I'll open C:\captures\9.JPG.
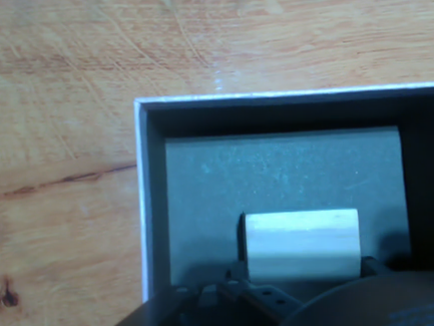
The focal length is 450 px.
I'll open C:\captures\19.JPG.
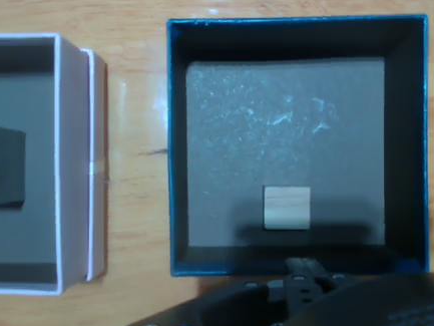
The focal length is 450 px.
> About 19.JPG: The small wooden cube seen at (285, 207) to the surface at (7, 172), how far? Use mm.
The distance separating the small wooden cube seen at (285, 207) and the surface at (7, 172) is roughly 185 millimeters.
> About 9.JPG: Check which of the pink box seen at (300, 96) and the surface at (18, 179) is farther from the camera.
Depth comparison of the pink box seen at (300, 96) and the surface at (18, 179): the farther is the surface at (18, 179).
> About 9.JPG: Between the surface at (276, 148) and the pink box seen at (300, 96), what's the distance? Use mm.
Measured point to point, the surface at (276, 148) and the pink box seen at (300, 96) are 69 millimeters apart.
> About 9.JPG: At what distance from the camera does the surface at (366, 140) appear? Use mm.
The estimated depth of the surface at (366, 140) from the camera is 269 millimeters.
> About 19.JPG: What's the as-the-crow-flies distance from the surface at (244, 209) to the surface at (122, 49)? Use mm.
The distance from the surface at (244, 209) to the surface at (122, 49) is 147 millimeters.
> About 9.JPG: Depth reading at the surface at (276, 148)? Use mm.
The surface at (276, 148) has a depth from the camera of 270 millimeters.
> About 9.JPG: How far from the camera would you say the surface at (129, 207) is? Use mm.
The z-distance from the camera to the surface at (129, 207) is 274 millimeters.
